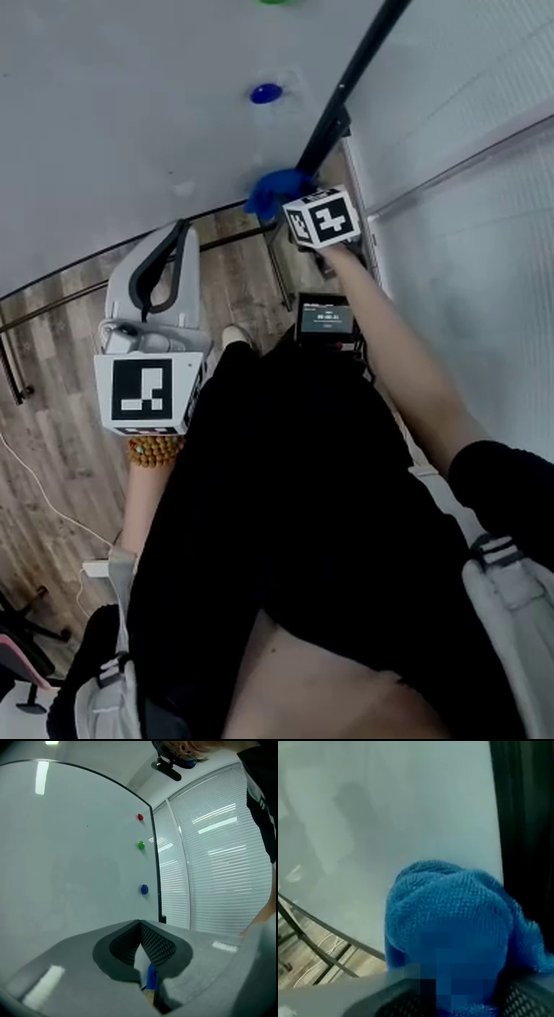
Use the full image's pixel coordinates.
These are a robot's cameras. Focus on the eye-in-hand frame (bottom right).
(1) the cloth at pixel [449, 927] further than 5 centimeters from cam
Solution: yep
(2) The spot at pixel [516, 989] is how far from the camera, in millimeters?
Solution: Maybe 73 millimeters.
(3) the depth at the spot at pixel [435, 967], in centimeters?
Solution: That's 8.9 centimeters.
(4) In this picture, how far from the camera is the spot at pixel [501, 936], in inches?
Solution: I'd say 3.1 inches.
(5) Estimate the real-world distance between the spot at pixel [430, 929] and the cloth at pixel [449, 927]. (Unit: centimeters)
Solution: That's roughly 0.9 centimeters.
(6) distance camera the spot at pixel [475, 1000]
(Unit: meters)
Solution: Somewhere near 0.081 meters.
